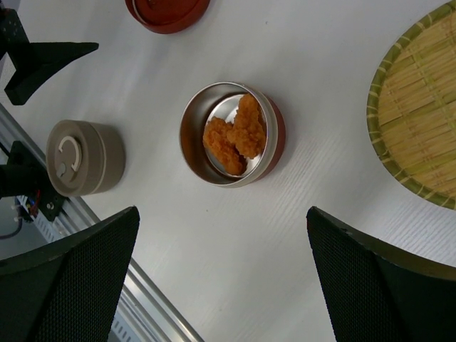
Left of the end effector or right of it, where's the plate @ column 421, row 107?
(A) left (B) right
B

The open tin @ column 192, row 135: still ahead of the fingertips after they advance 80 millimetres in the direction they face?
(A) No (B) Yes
B

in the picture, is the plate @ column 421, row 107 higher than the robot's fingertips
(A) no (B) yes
B

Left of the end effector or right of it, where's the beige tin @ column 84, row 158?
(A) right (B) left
B

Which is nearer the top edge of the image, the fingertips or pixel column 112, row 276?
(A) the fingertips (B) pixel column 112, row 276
A

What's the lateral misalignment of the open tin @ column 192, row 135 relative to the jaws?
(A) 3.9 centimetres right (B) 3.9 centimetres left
B

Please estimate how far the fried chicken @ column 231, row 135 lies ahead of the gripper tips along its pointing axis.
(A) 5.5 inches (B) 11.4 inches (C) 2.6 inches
A

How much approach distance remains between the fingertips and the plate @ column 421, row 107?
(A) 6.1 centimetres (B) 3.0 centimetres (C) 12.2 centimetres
C

